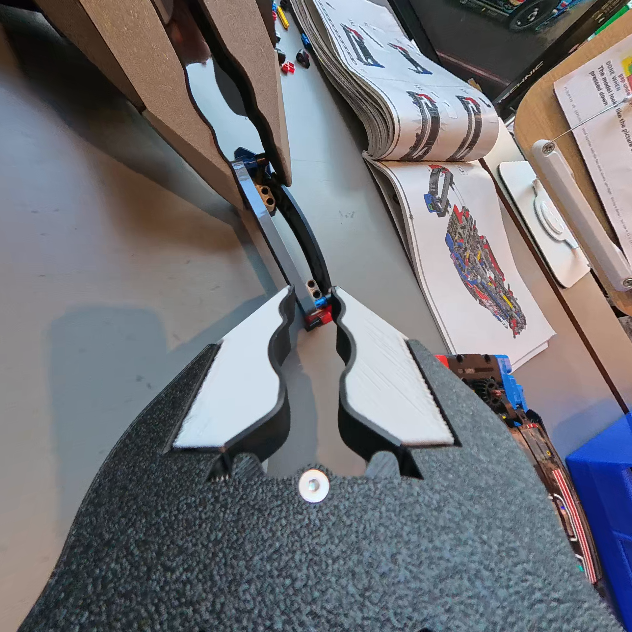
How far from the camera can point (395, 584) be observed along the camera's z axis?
0.040 metres

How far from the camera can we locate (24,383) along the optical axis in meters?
0.120

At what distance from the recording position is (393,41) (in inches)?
14.19

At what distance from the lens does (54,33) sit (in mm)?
169

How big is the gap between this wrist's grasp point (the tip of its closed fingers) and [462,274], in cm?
21.6

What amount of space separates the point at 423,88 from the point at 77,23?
0.309 meters

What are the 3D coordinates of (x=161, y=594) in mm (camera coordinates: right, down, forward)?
(-23, 41, 39)

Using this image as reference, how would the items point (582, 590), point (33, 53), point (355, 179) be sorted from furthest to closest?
point (355, 179), point (33, 53), point (582, 590)

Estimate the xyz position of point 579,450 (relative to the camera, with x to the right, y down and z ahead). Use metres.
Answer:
(0.292, 0.150, 0.295)

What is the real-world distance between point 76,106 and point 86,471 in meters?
0.208

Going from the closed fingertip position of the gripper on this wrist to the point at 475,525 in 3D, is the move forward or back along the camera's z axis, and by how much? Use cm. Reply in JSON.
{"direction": "back", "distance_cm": 10.6}

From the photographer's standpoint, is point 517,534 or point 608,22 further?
point 608,22

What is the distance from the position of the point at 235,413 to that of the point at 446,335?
0.778 ft

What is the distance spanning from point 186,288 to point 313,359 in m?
0.094

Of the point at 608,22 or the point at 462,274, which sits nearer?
the point at 462,274

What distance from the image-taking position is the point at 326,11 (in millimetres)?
291

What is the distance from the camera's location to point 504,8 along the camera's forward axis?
0.362 m

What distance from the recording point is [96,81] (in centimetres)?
17.3

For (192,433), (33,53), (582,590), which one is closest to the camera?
(582,590)

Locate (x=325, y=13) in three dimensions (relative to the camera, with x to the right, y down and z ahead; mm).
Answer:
(10, -319, 280)

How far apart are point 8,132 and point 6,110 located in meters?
0.014

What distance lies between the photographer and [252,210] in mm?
156

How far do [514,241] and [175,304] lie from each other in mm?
440

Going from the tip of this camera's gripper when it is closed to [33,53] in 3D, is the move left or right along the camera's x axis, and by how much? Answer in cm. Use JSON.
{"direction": "left", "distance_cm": 17.0}

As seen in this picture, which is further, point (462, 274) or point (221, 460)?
point (462, 274)

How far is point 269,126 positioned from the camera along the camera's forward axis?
0.147m

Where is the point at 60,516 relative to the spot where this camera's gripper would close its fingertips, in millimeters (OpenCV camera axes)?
(-109, 100, -39)
